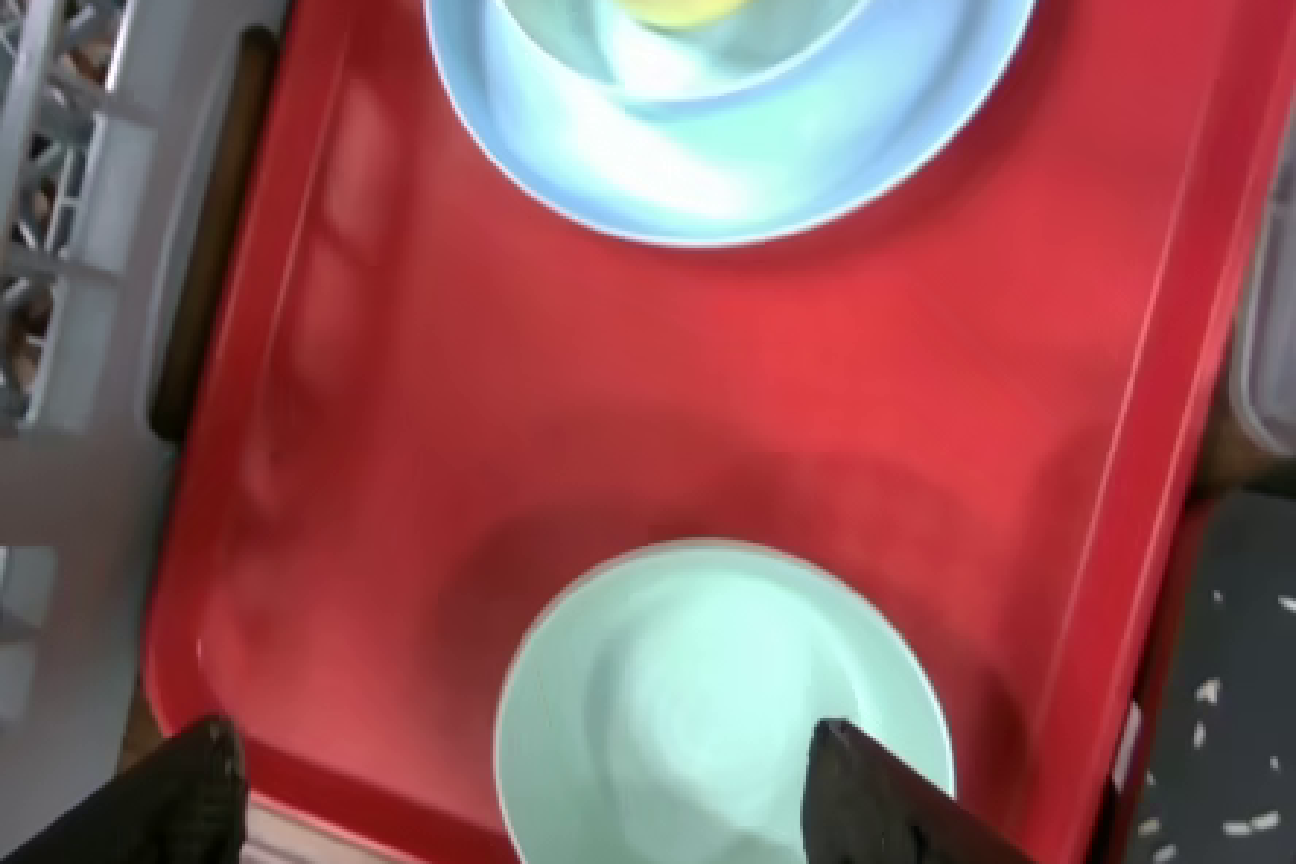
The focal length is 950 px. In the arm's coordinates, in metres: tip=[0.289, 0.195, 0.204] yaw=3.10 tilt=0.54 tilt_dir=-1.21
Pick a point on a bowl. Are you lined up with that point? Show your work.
Bowl: at (702, 649)
Spot straight below the gripper: (672, 572)
Offset right in the picture: about 0.008 m
Offset up in the picture: about -0.025 m
Picture right, in the arm's axes = (cos(yaw), sin(yaw)) = (cos(3.10), sin(3.10)) = (-0.999, 0.042)
Picture up, in the arm's axes = (-sin(yaw), cos(yaw)) = (-0.042, -0.999)
Move = offset right * picture right + offset up * picture up = 0.008 * (-0.999, 0.042) + (-0.025) * (-0.042, -0.999) = (-0.007, 0.025) m
Target = tip + move = (0.289, 0.195) + (-0.007, 0.025) = (0.282, 0.220) m
Length of the move = sqrt((-0.007)^2 + 0.025^2) = 0.026 m
Lined up (within 0.02 m)? 0.026 >= 0.02, so no
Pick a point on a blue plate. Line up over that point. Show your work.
Blue plate: at (728, 173)
Spot straight below the gripper: (672, 572)
Offset right in the picture: about 0.017 m
Offset up in the picture: about 0.123 m
Picture right, in the arm's axes = (cos(yaw), sin(yaw)) = (cos(3.10), sin(3.10)) = (-0.999, 0.042)
Picture up, in the arm's axes = (-sin(yaw), cos(yaw)) = (-0.042, -0.999)
Move = offset right * picture right + offset up * picture up = 0.017 * (-0.999, 0.042) + 0.123 * (-0.042, -0.999) = (-0.022, -0.122) m
Target = tip + move = (0.289, 0.195) + (-0.022, -0.122) = (0.267, 0.073) m
Length of the move = sqrt((-0.022)^2 + (-0.122)^2) = 0.124 m
Lined up before the move (within 0.02 m)? 0.124 >= 0.02, so no
